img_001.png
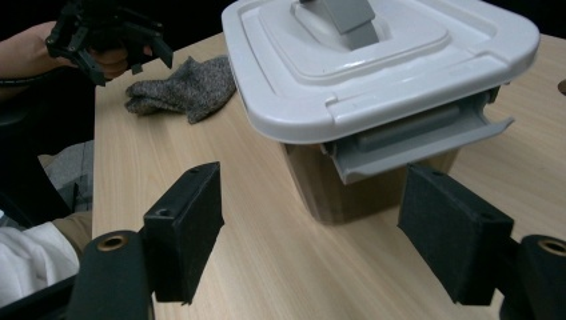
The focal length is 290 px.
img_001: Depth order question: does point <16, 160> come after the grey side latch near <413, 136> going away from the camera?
Yes
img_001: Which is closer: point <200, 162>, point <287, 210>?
Point <287, 210>
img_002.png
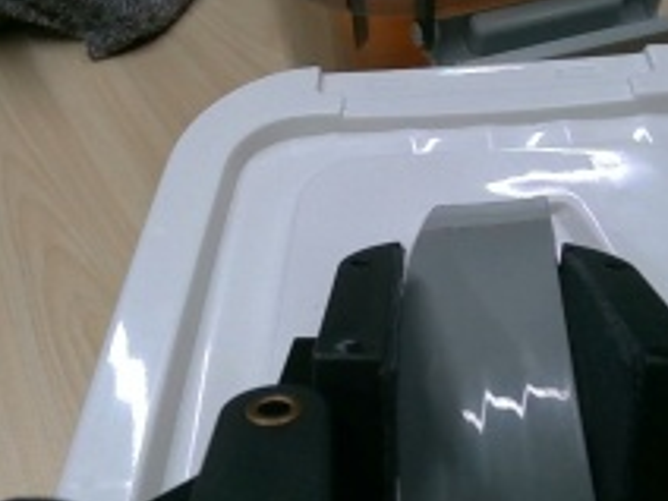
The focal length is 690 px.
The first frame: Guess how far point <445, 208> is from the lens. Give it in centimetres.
Approx. 7.7 cm
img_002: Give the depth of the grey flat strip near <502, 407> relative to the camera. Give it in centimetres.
Approx. 7.7 cm
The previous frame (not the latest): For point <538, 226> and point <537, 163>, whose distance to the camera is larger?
Point <537, 163>
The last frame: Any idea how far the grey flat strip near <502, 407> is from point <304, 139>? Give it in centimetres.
Approx. 12.5 cm
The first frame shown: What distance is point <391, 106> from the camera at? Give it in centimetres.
Approx. 14.2 cm
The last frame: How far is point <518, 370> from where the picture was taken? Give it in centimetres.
Approx. 7.9 cm
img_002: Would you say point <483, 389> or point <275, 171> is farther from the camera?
Point <275, 171>
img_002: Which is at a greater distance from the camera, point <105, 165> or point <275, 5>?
Point <275, 5>
